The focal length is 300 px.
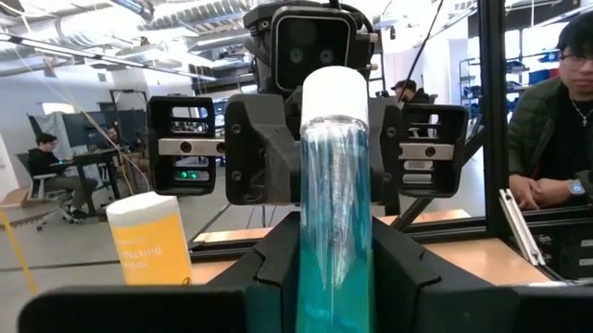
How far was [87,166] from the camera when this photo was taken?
414.8cm

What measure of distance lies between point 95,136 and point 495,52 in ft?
16.040

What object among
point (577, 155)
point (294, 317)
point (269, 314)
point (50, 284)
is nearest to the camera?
point (269, 314)

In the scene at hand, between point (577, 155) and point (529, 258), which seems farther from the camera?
point (577, 155)

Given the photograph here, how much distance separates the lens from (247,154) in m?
0.155

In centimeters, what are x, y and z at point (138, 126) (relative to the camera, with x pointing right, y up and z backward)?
(-250.5, 67.5, -465.8)

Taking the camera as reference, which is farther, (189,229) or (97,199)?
(97,199)

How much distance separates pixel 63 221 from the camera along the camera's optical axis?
171.86 inches

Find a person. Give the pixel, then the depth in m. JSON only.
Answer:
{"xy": [556, 120], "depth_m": 1.093}

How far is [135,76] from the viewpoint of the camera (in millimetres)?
5175

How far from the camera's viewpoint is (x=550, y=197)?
954 mm

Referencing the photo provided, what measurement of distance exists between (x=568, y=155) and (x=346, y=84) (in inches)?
54.45

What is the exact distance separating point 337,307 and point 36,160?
5364mm

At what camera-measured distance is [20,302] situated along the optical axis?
225.3 centimetres

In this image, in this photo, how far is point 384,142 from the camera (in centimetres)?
15.7

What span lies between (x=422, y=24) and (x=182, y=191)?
539.5 cm

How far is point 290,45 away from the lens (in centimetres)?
17.8

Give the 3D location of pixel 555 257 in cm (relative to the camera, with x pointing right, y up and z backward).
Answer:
(53.3, -18.4, -61.7)
